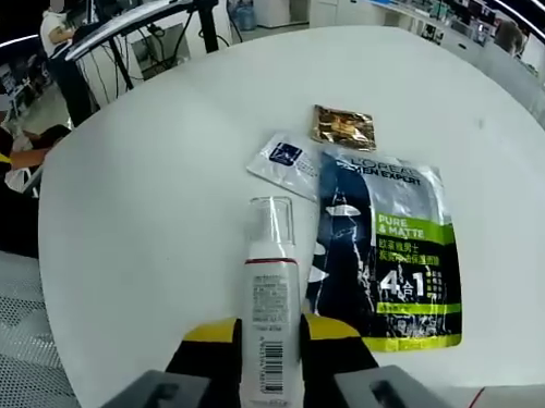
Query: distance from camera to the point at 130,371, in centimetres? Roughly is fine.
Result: 10 cm
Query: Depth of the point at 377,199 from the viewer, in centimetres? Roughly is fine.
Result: 16 cm
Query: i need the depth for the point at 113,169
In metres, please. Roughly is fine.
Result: 0.20 m
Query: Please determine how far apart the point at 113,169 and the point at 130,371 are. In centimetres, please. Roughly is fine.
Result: 19 cm
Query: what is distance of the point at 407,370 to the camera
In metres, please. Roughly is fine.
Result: 0.10 m
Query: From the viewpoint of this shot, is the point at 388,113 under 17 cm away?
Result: no
